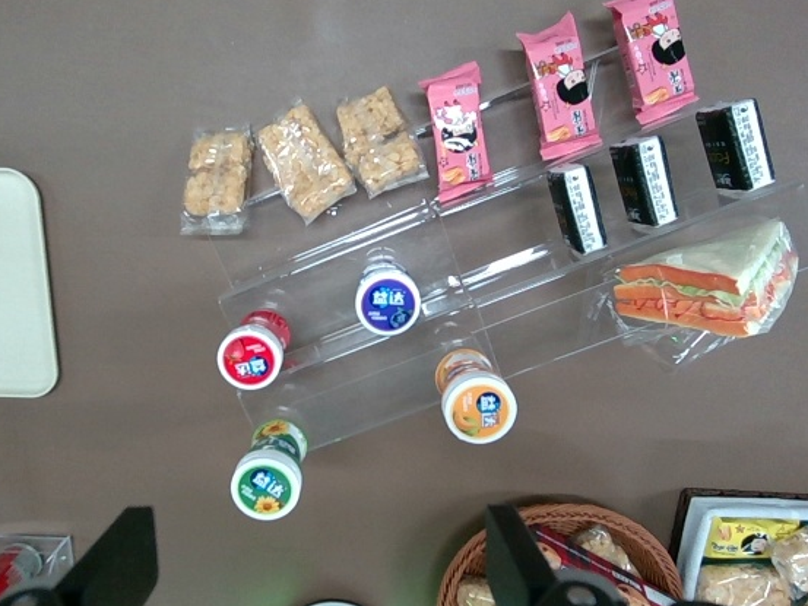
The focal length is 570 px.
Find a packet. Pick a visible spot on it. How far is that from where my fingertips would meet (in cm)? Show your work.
Where the fingertips would meet: at (326, 511), depth: about 15.5 cm
Packet: at (551, 50), depth: about 52.6 cm
Ahead = object depth - fingertip depth = 52.6 - 15.5 = 37.1 cm
Right of the fingertips: about 18.9 cm
Down from the fingertips: about -30.6 cm
Straight-line distance = sqrt(ahead^2 + right^2 + down^2) = sqrt(37.1^2 + 18.9^2 + (-30.6)^2) = 51.7 cm
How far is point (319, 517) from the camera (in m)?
0.708
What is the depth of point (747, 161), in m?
0.479
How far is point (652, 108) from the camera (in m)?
0.550
